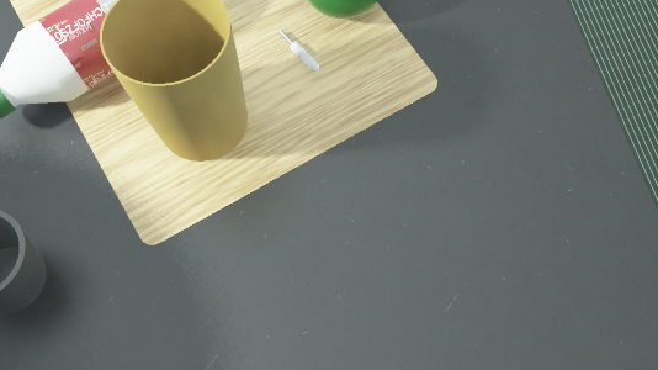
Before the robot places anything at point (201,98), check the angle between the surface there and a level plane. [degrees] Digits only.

87

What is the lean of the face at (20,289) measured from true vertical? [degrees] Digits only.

8

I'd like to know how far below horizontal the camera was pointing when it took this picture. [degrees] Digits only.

65

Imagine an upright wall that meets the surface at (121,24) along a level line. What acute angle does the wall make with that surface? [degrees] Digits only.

2

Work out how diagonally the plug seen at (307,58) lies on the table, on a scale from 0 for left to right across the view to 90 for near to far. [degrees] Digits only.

51

